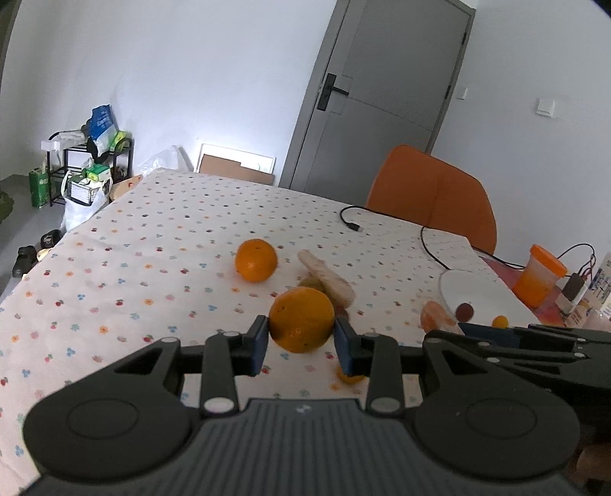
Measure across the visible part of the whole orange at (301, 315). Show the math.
Real size ≈ 3.6 cm
Opposite edges: (301, 286), (301, 353)
Size in pixels = 353 - 286 = 67 px
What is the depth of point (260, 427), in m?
0.05
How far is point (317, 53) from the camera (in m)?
1.35
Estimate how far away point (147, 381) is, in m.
0.06
